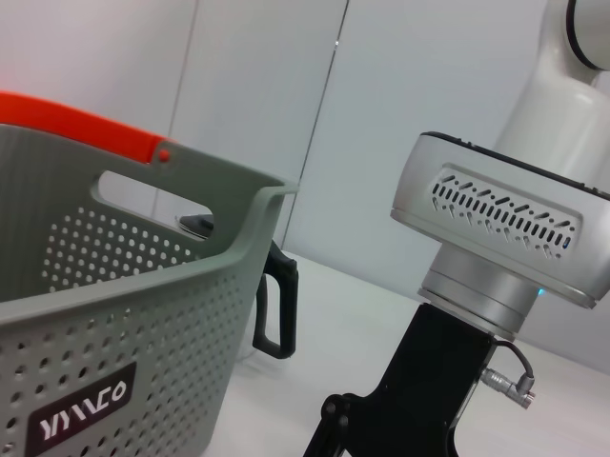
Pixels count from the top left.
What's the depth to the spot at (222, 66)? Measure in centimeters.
It's about 68.8 centimeters away.

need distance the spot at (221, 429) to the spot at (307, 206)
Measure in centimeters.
They're about 57.7 centimeters apart.

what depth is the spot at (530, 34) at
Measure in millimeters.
Maybe 809 millimeters.

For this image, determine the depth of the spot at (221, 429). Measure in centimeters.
Maybe 42.7 centimeters.

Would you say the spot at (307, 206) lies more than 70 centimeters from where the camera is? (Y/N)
Y

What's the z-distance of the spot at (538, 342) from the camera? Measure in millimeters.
Its depth is about 840 millimeters.

